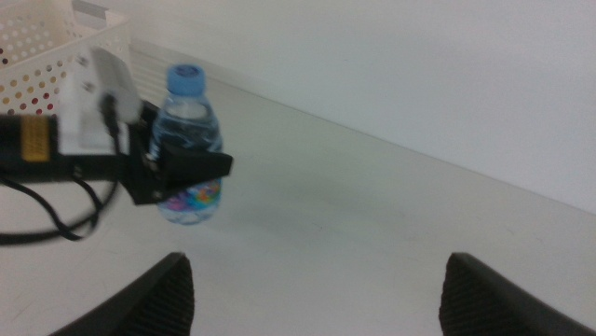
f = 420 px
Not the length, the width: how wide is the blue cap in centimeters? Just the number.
3.0
